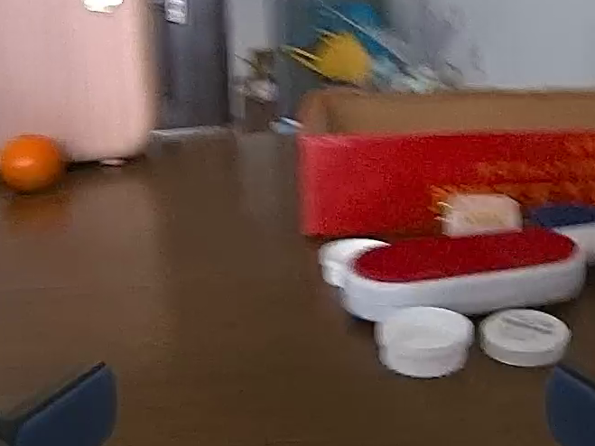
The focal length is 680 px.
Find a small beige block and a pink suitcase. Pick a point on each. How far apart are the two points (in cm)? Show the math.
Small beige block: at (483, 216), depth ≈ 39.1 cm
Pink suitcase: at (18, 51), depth ≈ 62.3 cm
Offset across the image ≈ 44.1 cm
Depth offset = 62.3 − 39.1 = 23.2 cm
Total distance = √(offset across the image² + depth offset²) = √(44.1² + 23.2²) = 49.8 cm
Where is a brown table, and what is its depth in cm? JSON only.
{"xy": [176, 340], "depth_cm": 31.9}
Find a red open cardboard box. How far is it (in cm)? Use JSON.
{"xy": [519, 164], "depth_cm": 43.7}
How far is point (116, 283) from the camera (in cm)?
39.1
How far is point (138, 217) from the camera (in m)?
0.516
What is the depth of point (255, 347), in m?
0.314
